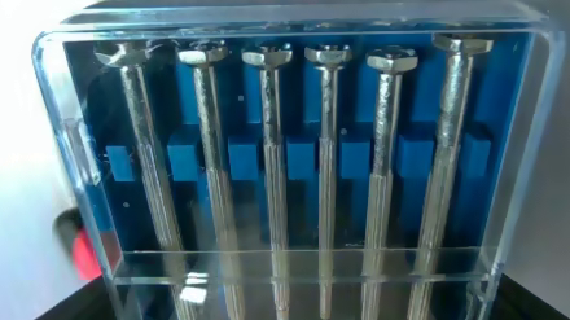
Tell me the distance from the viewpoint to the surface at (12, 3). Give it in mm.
138 mm
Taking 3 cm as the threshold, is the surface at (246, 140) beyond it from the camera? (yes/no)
yes
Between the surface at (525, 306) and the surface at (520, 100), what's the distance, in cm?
4 cm
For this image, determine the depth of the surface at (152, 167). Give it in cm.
7 cm
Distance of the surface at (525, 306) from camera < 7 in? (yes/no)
yes
